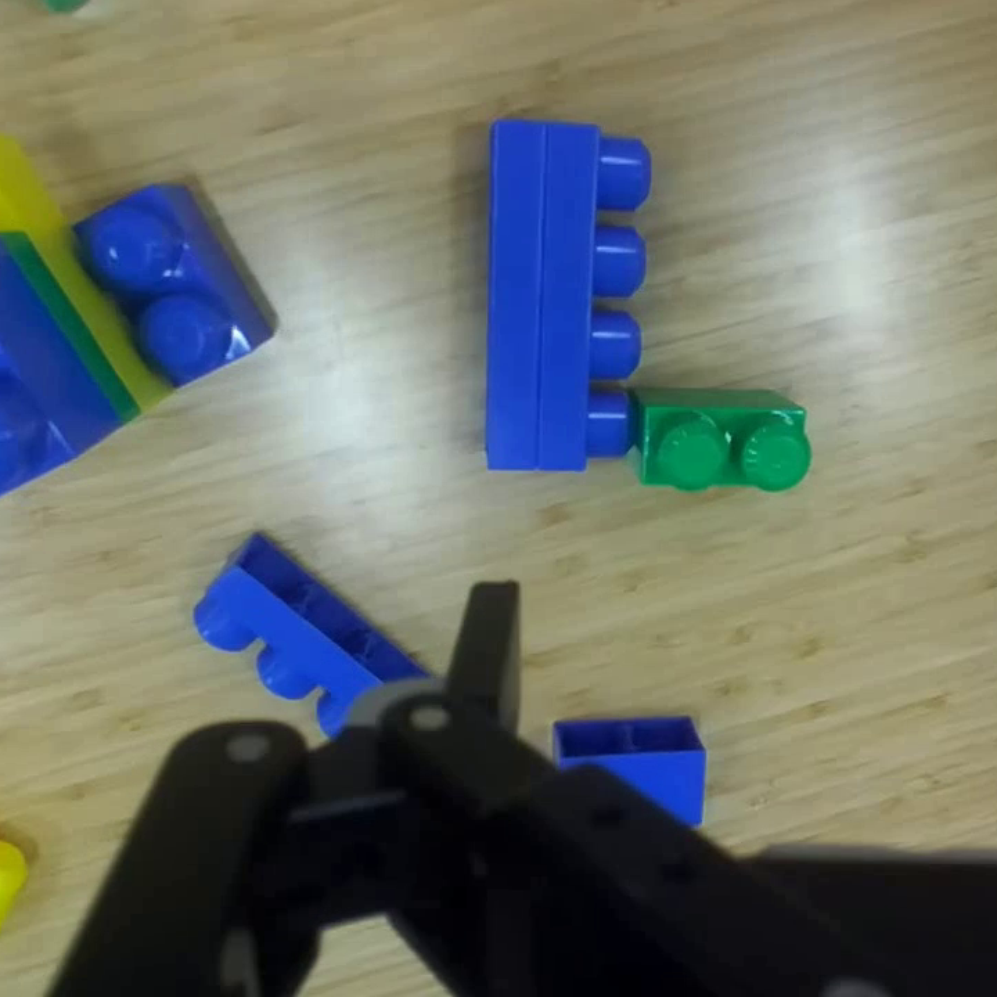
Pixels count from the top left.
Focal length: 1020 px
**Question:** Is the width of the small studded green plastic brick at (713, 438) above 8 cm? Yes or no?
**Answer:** no

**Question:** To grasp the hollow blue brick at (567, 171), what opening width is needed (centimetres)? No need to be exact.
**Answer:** 5 cm

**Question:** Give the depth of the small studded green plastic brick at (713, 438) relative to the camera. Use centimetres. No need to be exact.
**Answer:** 37 cm

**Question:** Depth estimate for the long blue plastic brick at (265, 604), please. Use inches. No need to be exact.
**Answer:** 15 in

